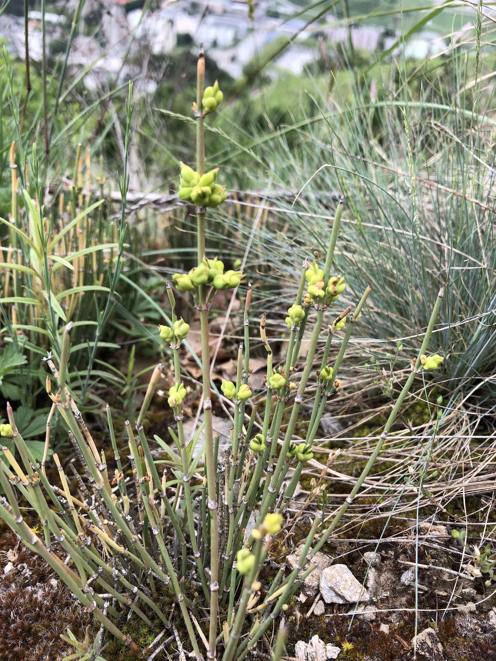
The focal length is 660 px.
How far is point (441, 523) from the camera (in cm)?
42.2
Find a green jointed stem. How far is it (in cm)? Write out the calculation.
Position in the image: (305, 373)
Opposite edges: (263, 516), (342, 199)
Size in pixels = √((342 − 263)² + (516 − 199)²) = 327 px
Actual size ≈ 15.4 cm
Distance = focal length × actual size ÷ size in pixels = 660 × 15.4 ÷ 327 = 31.1 cm
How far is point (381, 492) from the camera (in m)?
0.452
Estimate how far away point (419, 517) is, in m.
0.427
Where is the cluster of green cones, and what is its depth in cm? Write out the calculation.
Position in the image: (200, 188)
Opposite edges: (180, 177), (224, 199)
Size in pixels = √((224 − 180)² + (199 − 177)²) = 49 px
Actual size ≈ 1.9 cm
Distance = focal length × actual size ÷ size in pixels = 660 × 1.9 ÷ 49 = 25.6 cm
